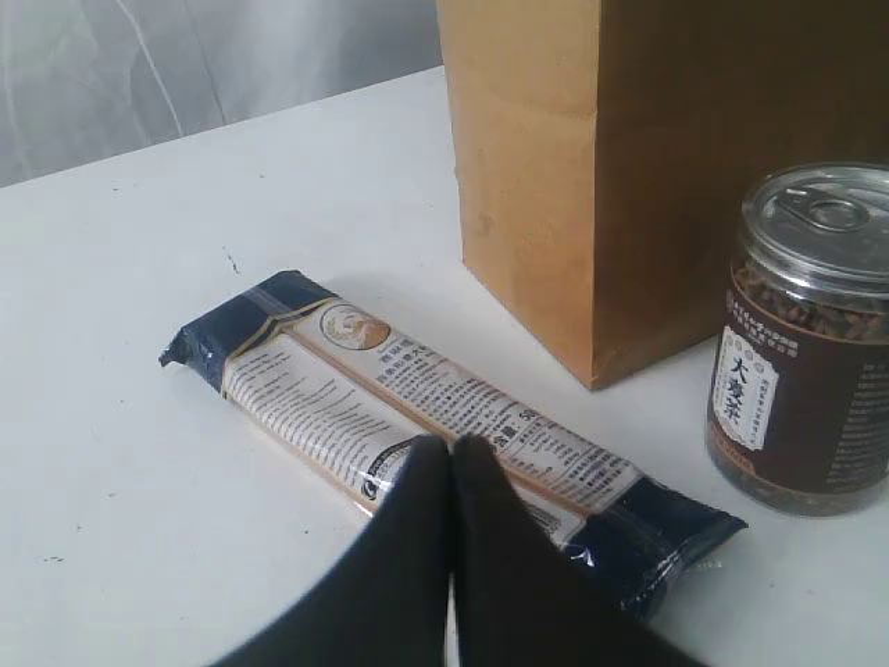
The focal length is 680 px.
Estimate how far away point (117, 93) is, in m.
0.723
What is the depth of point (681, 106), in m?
0.261
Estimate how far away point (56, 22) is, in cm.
67.2
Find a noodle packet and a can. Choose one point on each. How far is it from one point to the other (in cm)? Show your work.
Noodle packet: at (431, 410), depth ≈ 30.9 cm
Can: at (813, 339), depth ≈ 22.3 cm
Gap in the image plane ≈ 13.0 cm
Depth gap = 30.9 - 22.3 = 8.6 cm
Distance = √(gap in the image plane² + depth gap²) = √(13.0² + 8.6²) = 15.6 cm
